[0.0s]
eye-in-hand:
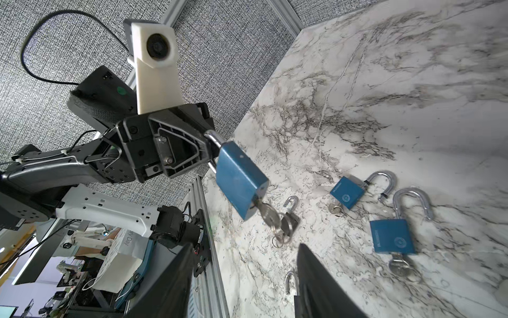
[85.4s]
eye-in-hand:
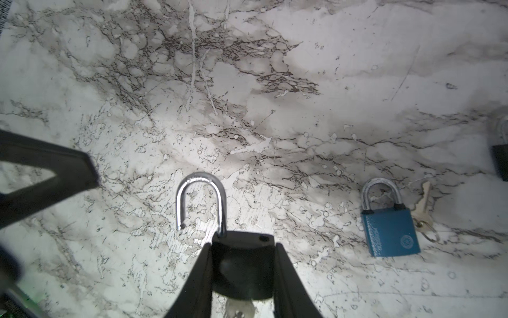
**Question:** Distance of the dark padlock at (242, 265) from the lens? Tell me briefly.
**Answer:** Maybe 3.2 inches.

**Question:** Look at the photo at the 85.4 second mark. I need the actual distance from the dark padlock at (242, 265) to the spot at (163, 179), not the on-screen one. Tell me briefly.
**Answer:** Close to 6.8 inches.

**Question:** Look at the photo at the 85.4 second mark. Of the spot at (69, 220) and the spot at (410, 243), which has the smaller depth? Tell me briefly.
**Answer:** The spot at (410, 243) is nearer the lens.

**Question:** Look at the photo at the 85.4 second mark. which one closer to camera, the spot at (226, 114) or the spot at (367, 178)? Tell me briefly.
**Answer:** The spot at (367, 178), it seems.

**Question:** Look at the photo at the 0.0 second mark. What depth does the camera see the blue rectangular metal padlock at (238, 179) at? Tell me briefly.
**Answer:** Around 4.6 inches.

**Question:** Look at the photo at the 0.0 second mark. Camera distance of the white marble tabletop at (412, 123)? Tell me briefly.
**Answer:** 10.0 inches, roughly.

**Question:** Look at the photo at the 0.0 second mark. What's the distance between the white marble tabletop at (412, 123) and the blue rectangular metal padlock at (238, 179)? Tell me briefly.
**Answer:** approx 11.2 inches

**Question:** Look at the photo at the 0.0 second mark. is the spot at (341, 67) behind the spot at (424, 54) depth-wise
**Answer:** yes

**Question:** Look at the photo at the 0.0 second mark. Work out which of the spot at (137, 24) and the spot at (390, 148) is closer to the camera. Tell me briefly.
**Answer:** Closer: the spot at (137, 24)

